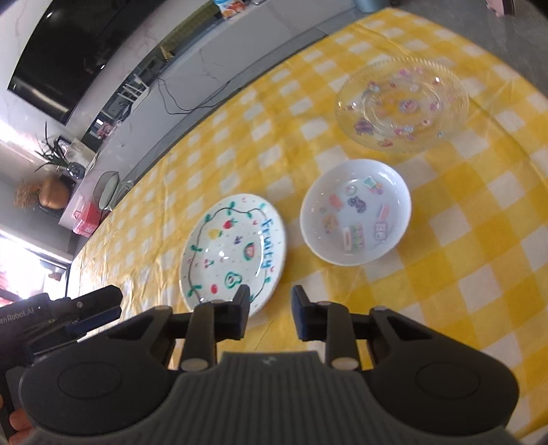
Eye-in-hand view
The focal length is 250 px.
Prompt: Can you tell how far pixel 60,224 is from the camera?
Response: approx. 205.8 centimetres

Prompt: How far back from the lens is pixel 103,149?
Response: approx. 158.1 centimetres

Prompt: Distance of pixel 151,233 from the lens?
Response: approx. 40.9 centimetres

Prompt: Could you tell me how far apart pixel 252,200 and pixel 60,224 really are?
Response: approx. 285.1 centimetres

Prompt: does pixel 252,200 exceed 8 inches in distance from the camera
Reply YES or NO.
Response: YES

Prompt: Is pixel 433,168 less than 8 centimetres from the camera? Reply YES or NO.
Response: NO

